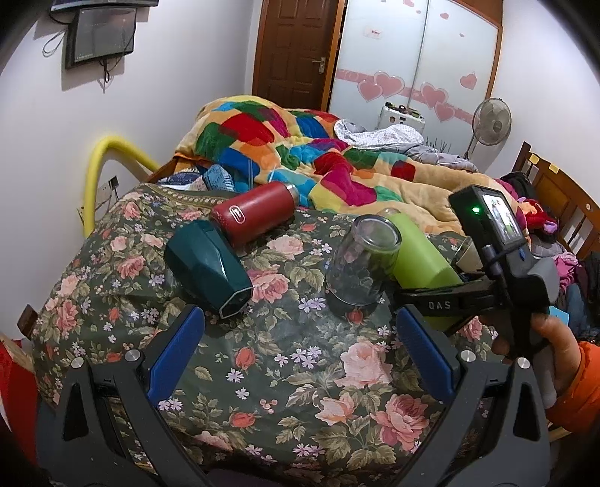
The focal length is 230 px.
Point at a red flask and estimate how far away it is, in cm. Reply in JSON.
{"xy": [251, 214], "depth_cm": 27.5}
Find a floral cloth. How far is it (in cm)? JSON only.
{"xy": [285, 375], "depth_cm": 18.9}
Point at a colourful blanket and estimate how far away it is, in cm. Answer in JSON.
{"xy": [300, 150], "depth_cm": 77.6}
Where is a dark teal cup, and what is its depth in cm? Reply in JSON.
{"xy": [210, 266], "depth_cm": 19.9}
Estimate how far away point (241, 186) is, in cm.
56.4
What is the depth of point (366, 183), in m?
0.65
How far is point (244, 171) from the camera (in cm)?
56.9
